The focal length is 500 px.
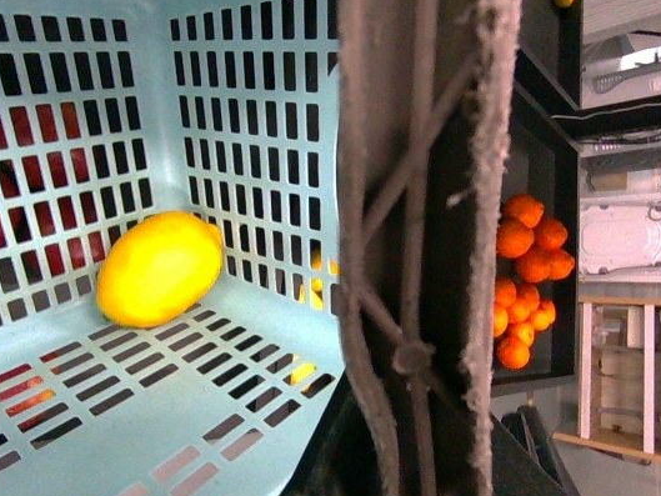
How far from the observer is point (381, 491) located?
5.7 cm

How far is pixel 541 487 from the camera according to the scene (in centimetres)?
6.0

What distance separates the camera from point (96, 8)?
0.225 metres

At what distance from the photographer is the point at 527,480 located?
0.061 meters

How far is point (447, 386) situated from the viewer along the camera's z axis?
5.4cm

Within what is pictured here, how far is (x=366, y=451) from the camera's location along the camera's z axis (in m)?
0.065

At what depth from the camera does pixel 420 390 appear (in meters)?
0.054

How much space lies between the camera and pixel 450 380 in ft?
0.175

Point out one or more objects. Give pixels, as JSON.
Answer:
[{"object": "lemon", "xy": [160, 270]}]

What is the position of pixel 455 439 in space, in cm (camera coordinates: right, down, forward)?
(1.4, 2.1, 5.4)
